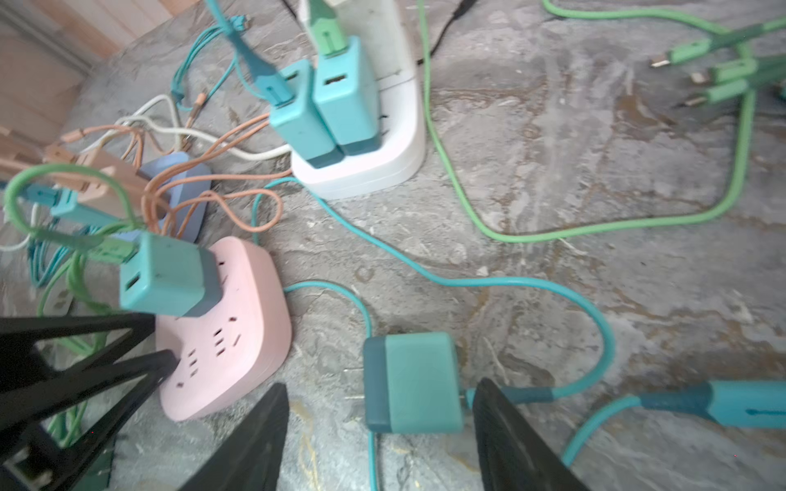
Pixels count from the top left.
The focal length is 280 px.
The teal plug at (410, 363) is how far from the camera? 13.2 centimeters
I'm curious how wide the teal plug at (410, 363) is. 4.5 centimeters
